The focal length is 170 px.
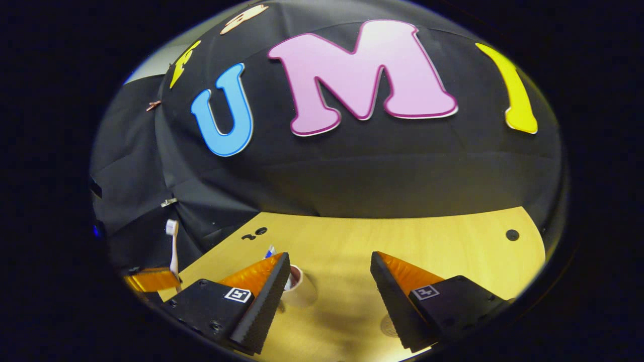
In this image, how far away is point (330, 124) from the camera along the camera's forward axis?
0.33m

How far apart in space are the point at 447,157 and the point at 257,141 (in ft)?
1.59

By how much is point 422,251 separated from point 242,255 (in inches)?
19.98

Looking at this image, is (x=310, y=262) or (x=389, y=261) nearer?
(x=389, y=261)

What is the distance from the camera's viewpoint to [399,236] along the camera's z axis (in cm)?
37.3

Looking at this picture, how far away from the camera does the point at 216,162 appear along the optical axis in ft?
1.73

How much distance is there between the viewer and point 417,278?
0.08 metres

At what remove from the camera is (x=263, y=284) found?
88mm

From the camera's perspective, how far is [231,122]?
1.270 ft

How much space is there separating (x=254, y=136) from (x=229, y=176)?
26.0cm

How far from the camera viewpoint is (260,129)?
38.7 centimetres

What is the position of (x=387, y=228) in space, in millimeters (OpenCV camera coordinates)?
(183, 136, 417)

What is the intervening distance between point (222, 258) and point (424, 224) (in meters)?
0.63

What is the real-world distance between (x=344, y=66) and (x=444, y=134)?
25.9cm

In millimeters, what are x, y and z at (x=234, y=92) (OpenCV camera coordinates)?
(-244, -291, 325)

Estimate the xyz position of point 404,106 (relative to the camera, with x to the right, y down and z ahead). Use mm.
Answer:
(159, -177, 252)

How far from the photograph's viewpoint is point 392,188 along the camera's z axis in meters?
0.38

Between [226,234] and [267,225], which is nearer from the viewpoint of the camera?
[267,225]

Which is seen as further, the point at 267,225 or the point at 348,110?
the point at 267,225

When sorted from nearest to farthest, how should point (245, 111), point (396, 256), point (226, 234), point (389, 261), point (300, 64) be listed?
point (389, 261) < point (300, 64) < point (396, 256) < point (245, 111) < point (226, 234)

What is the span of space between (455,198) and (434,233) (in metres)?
0.12

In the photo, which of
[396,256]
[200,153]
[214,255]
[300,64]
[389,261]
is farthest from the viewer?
[200,153]

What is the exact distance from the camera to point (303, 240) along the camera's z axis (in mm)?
455
